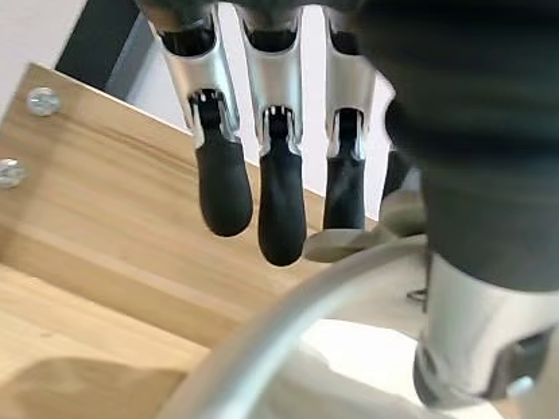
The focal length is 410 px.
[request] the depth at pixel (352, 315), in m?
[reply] roughly 0.068 meters
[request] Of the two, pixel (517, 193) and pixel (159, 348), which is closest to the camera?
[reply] pixel (517, 193)
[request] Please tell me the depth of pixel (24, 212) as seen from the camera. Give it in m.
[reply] roughly 0.121 meters
